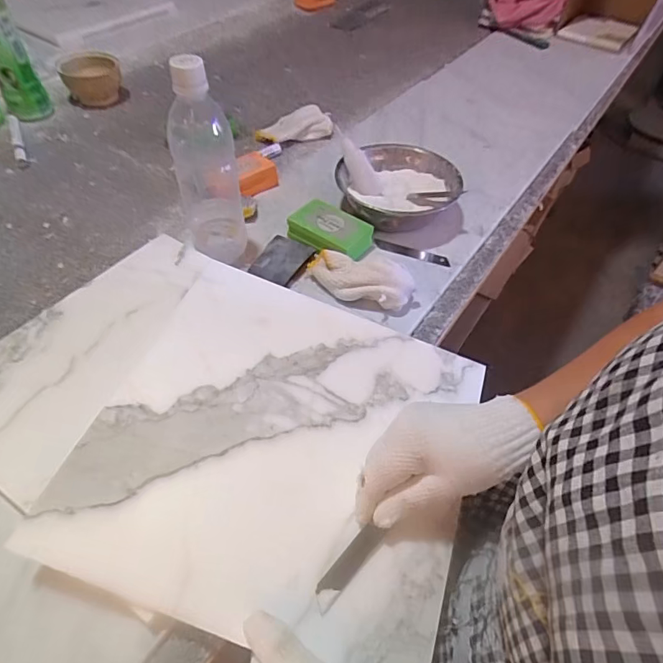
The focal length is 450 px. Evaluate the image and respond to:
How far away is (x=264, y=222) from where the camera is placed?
2.047ft

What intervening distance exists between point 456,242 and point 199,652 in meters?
0.528

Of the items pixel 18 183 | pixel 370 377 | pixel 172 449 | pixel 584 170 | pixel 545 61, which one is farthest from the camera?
pixel 584 170

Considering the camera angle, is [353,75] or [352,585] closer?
[352,585]

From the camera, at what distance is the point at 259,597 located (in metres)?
0.305

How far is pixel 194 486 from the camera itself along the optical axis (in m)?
0.341

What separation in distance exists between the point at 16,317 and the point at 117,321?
13.7 centimetres

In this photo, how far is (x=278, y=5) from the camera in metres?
1.184

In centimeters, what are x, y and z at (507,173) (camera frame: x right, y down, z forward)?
(27.0, -23.7, 72.3)

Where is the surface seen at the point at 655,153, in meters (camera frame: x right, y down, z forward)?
(1.606, -0.866, 2.343)

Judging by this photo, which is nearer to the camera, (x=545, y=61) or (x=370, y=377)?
(x=370, y=377)

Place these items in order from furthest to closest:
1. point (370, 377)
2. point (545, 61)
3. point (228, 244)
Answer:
point (545, 61) → point (228, 244) → point (370, 377)

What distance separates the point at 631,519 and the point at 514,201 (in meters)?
0.602

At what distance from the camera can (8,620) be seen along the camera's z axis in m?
0.302

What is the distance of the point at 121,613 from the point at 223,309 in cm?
26.1

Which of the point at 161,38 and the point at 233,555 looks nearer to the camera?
the point at 233,555

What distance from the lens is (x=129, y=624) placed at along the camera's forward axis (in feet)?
1.001

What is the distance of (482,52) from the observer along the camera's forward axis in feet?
3.325

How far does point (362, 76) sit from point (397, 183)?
1.380 feet

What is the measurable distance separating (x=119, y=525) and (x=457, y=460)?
248 millimetres

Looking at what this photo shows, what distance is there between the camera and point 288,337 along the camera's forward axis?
0.432 metres

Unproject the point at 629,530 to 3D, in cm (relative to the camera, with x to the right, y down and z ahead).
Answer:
(10.7, 7.2, 15.4)

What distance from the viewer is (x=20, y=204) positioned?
0.645 metres
